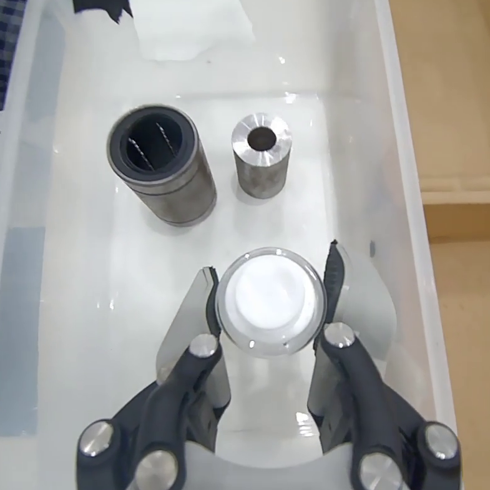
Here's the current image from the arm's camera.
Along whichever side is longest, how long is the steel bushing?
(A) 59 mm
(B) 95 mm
A
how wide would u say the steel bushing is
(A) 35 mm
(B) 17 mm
A
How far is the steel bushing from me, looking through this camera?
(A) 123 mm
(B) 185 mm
B
